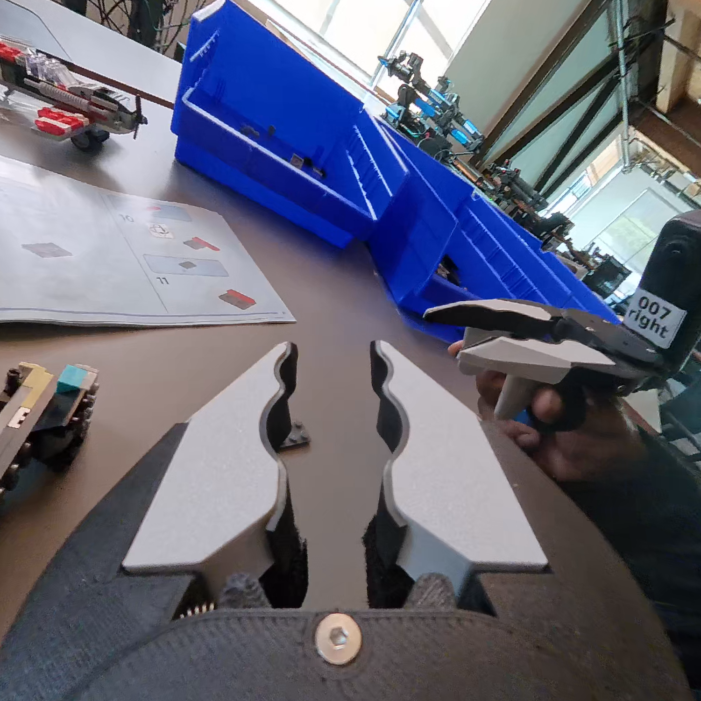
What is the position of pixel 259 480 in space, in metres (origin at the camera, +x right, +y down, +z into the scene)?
(-0.019, 0.028, 0.075)

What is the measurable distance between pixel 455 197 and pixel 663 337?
451mm

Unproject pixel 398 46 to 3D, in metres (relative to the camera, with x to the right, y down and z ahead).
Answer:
(0.389, -2.568, 3.534)

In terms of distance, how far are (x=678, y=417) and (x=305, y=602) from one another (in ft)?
9.221

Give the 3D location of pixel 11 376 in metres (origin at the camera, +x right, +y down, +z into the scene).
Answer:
(-0.111, 0.009, 0.118)

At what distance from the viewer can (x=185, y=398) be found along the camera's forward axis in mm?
185

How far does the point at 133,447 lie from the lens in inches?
6.03

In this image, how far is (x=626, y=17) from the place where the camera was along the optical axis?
495.0 cm

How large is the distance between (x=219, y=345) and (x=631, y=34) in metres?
7.192

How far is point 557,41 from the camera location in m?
4.822

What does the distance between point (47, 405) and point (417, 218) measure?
0.372 m

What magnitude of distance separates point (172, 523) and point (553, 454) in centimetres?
31.5

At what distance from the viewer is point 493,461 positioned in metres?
0.082

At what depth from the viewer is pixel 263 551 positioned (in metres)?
0.067

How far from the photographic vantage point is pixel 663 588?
278 millimetres

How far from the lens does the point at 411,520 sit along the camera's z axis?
68 mm

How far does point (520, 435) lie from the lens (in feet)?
0.968

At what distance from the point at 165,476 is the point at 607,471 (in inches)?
12.76
